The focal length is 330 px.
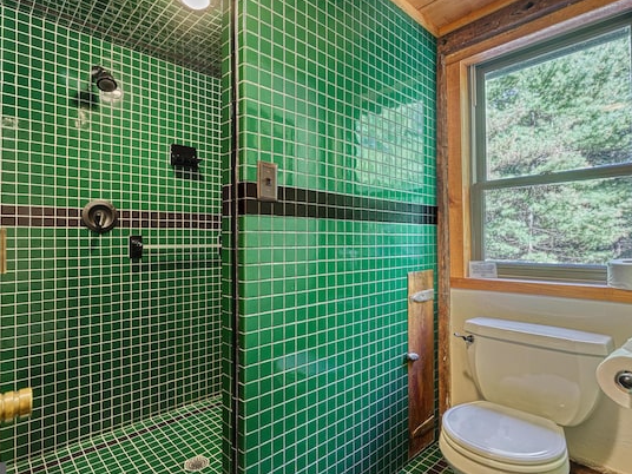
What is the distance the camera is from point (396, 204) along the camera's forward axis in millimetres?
1706

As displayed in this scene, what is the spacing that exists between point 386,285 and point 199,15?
1742 mm

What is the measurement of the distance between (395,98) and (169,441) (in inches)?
90.0

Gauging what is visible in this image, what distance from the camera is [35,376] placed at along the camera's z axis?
1.68 meters

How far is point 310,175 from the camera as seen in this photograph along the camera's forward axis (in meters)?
1.29

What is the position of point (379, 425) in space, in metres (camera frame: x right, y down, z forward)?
(0.30, 0.90, 1.58)

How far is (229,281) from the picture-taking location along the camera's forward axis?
1116 mm

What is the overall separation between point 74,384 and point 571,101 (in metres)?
3.04

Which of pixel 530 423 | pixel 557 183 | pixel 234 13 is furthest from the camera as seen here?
pixel 557 183

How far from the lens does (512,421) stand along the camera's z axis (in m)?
1.43

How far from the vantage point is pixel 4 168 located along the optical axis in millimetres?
1582

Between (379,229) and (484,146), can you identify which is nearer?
(379,229)

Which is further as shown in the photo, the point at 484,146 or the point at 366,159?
the point at 484,146

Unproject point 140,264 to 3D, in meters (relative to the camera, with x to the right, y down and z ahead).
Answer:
(-1.13, 0.18, 2.07)

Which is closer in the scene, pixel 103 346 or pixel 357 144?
pixel 357 144

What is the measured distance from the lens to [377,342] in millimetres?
1592

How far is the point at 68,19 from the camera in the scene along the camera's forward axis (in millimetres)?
1730

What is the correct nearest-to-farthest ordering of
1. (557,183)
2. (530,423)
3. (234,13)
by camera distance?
(234,13) → (530,423) → (557,183)

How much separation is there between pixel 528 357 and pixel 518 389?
155 mm

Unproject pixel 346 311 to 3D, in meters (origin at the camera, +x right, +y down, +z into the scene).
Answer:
(0.13, 0.33, 1.44)

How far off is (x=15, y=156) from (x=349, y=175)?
169 cm

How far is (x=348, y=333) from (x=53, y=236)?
1653 millimetres

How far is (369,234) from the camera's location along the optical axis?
1548 millimetres
